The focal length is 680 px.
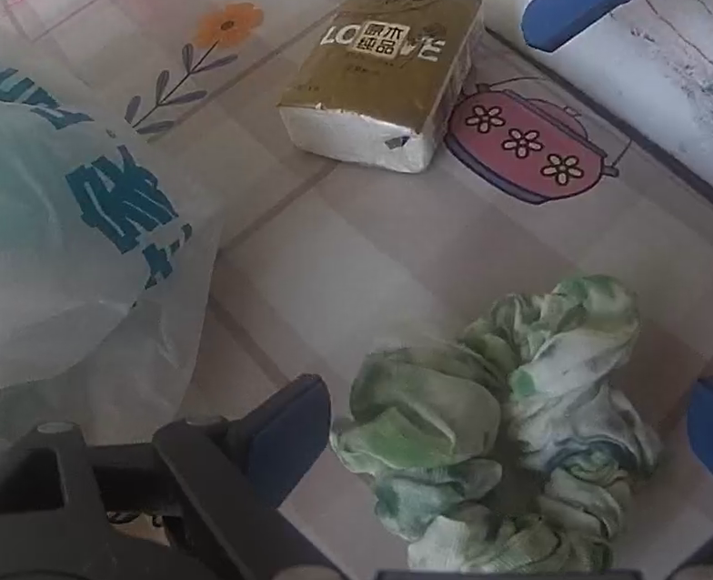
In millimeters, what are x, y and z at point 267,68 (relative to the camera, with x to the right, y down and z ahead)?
(-40, -91, 275)

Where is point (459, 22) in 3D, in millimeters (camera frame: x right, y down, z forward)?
(34, -95, 228)

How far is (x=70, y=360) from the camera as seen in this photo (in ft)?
0.55

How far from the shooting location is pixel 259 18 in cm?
29.6

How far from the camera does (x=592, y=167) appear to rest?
8.41 inches

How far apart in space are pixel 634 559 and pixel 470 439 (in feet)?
0.18

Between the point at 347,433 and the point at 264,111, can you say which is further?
the point at 264,111

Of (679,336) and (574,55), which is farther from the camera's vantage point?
(574,55)

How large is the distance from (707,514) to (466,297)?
0.304 feet

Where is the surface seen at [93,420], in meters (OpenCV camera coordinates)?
(-0.072, 0.035, 0.172)

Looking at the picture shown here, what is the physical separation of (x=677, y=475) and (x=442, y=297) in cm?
8.5

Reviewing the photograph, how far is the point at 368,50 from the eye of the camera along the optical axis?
0.23 m

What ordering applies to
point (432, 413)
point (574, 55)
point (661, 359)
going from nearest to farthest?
1. point (432, 413)
2. point (661, 359)
3. point (574, 55)

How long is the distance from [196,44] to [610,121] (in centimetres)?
18.9

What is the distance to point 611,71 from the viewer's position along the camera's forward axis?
224mm

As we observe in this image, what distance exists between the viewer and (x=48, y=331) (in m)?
0.16

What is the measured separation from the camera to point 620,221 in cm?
20.1

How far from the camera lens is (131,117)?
0.28m

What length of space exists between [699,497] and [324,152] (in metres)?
0.17

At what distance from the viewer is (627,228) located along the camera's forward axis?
198 millimetres

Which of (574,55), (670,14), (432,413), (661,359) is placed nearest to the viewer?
(432,413)

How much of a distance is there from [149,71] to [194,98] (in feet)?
0.12
